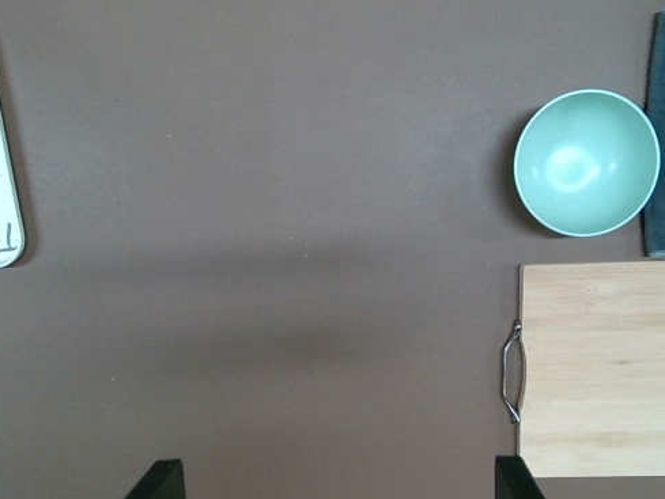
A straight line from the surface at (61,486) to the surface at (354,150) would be twenty inches long.
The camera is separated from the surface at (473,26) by twenty inches.
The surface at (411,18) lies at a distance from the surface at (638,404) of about eighteen inches.
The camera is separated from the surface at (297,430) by twenty-three inches.
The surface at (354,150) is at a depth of twenty-one inches.
